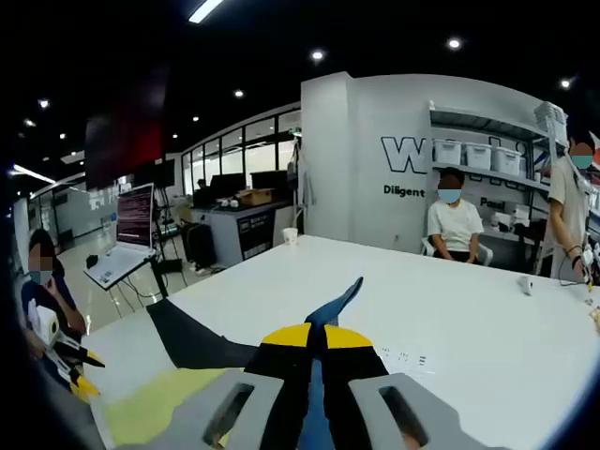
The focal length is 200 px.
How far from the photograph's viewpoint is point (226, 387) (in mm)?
48

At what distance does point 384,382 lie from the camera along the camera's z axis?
5.1 cm

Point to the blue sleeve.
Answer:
(333, 305)

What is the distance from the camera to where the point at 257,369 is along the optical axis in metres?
0.066

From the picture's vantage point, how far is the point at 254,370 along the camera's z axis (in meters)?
0.065

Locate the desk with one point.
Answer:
(469,319)

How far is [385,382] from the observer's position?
0.051m

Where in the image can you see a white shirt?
[455,225]

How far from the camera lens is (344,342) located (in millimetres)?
87

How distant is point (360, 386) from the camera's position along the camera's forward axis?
0.051 m

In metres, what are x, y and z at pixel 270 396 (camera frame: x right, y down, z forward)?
(-0.013, 0.053, 0.048)

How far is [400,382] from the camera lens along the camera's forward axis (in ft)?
0.165
